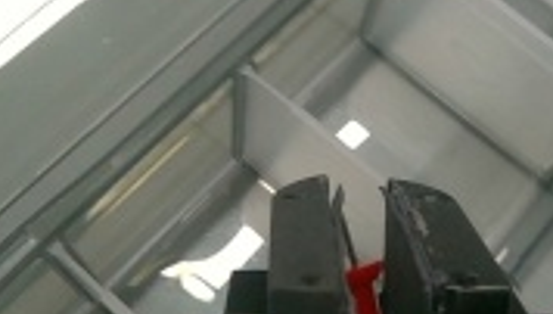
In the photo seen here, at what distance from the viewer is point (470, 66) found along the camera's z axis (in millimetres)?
162

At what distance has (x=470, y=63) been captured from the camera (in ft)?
0.528

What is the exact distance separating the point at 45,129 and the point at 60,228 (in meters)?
0.056

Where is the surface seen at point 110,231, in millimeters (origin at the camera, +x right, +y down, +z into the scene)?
(-39, 18, 159)

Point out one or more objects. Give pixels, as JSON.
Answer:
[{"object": "red pushpin", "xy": [361, 306]}]

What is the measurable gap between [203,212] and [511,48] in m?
0.079

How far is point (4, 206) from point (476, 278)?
0.112m

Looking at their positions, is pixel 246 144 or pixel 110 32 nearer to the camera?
pixel 246 144

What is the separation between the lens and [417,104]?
17.9 cm

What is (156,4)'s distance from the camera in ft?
0.607

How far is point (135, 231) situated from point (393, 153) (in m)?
0.067

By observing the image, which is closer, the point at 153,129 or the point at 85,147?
the point at 153,129

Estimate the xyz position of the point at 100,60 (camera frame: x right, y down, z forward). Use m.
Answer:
(-0.045, -0.024, 0.177)

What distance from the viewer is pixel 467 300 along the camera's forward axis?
0.074 meters

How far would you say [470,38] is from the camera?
15.6cm

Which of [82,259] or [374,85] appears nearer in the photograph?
[82,259]

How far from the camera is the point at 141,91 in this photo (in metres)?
0.173

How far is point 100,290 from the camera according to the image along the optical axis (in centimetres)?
14.6
